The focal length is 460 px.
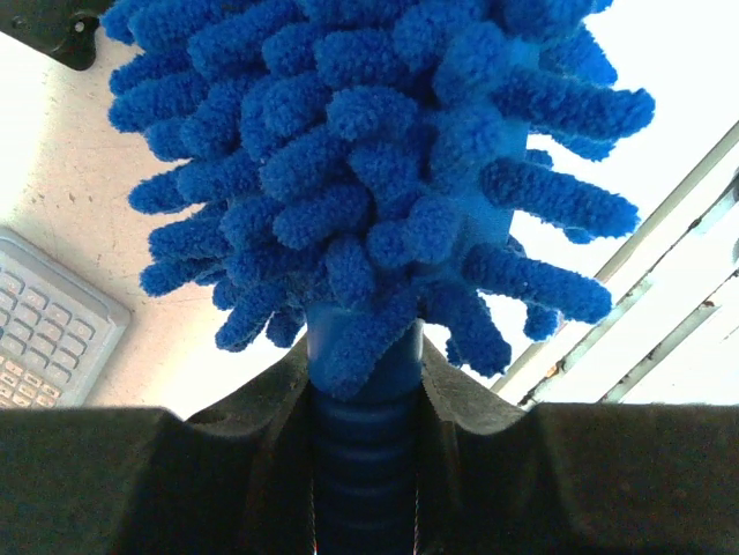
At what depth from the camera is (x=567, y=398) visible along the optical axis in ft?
0.73

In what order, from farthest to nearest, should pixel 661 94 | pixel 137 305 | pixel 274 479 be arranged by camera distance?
1. pixel 137 305
2. pixel 661 94
3. pixel 274 479

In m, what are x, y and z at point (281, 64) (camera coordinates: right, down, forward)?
(-0.014, -0.033, 0.070)

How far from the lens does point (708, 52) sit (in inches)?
6.70

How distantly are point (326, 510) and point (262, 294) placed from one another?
2.01 inches

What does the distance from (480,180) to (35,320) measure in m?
0.24

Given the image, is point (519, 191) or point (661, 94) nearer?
point (519, 191)

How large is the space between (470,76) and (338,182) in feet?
0.08

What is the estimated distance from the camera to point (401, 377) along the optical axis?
0.09 m

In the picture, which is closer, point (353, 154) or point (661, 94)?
point (353, 154)

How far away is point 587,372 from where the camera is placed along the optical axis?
219 mm

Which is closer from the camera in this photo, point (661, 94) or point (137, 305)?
point (661, 94)

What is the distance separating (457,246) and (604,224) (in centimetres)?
2.2

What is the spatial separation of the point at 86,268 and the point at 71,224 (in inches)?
0.89

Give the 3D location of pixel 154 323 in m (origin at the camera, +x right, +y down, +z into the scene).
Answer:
(-0.111, 0.024, 0.233)

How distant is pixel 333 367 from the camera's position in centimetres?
8.5

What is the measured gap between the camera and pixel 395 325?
0.08m

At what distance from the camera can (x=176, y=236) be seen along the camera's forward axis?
3.32 inches

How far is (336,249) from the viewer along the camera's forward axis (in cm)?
7.5

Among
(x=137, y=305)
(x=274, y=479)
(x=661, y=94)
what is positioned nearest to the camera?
(x=274, y=479)

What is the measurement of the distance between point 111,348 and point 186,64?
19.5 cm

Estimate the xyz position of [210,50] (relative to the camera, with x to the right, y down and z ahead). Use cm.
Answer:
(-2.5, -3.6, 7.2)

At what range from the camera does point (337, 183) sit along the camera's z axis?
0.239 ft
